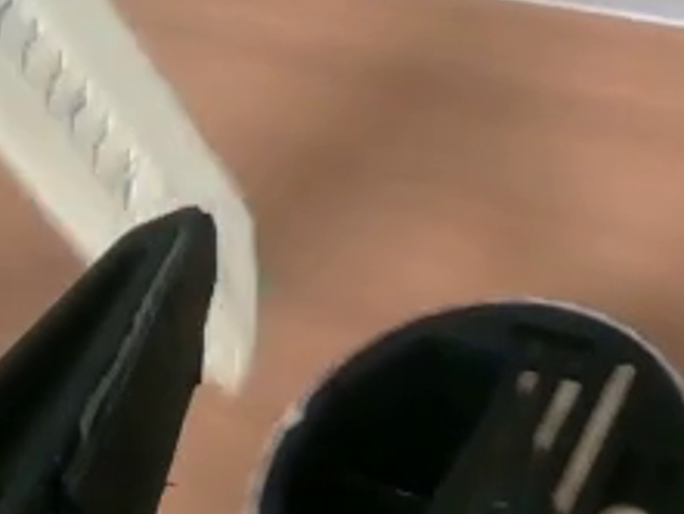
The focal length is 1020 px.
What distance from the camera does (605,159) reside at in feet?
2.224

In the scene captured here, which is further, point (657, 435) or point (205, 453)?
point (205, 453)

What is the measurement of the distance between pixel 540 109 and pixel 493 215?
0.113 metres

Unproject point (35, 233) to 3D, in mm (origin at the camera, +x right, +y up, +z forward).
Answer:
(-231, 18, 833)

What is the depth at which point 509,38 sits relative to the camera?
32.15 inches

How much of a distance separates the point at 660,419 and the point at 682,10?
0.530 m

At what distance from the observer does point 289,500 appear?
0.338 m

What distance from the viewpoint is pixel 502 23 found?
0.835 metres

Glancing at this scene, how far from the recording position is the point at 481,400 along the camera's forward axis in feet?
1.110

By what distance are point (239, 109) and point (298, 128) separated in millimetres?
71

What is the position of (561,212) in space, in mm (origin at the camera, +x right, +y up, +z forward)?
(145, 30, 656)

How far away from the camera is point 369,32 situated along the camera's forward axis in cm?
89.0

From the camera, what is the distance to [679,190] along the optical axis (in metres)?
0.633

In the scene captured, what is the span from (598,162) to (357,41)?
0.288m

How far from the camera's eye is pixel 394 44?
86.2 cm

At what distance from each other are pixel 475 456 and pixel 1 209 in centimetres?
64.9

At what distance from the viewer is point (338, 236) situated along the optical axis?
71.3 centimetres

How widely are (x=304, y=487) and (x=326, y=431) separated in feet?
0.065

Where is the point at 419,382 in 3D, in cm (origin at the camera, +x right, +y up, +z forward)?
(2.7, -4.3, 34.6)
